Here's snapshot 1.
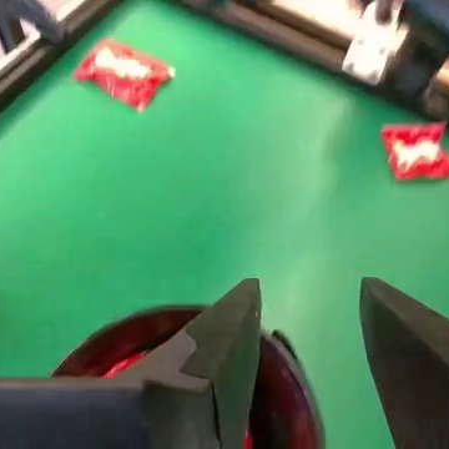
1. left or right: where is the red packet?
left
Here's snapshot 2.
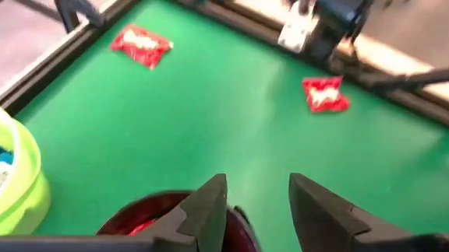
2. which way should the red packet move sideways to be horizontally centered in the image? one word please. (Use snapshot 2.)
right
